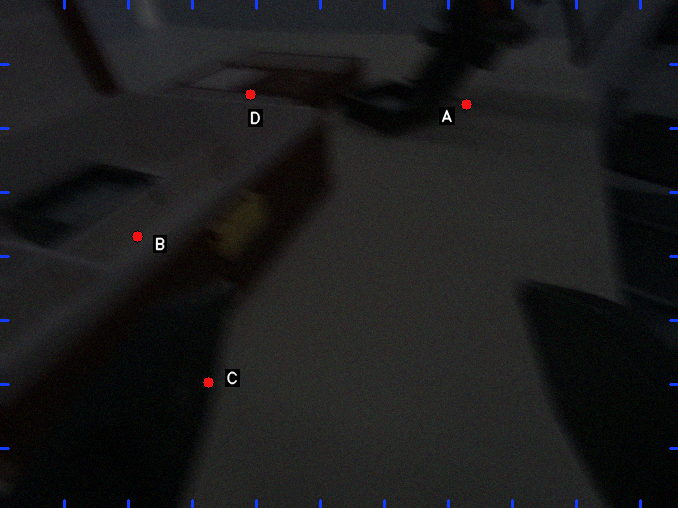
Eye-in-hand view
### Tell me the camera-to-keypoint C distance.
About 84 mm from the camera.

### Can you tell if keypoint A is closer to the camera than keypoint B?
nope

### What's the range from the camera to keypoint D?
Looks like 388 mm.

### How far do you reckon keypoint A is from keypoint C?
About 400 mm.

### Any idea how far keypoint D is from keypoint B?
roughly 201 mm

